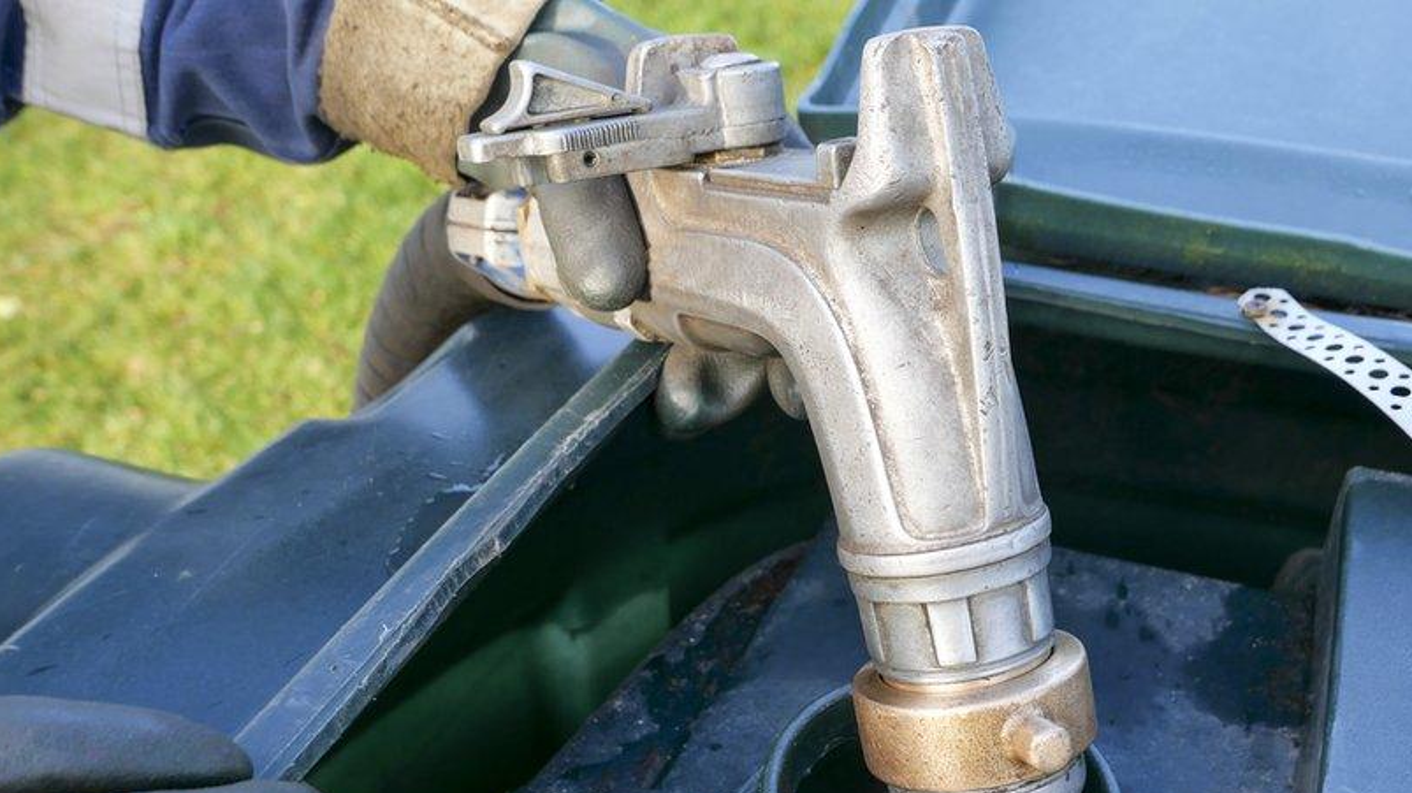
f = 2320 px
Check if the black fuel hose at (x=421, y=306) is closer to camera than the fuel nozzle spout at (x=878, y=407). Nope.
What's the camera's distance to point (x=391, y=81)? About 85.3 cm from the camera.
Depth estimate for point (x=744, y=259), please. The camera is 72.6 cm from point (x=744, y=259).
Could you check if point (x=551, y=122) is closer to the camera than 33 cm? Nope.
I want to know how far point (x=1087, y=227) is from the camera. Looks like 82.9 cm.
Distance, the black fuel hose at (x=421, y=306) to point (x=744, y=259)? Around 30.7 cm.
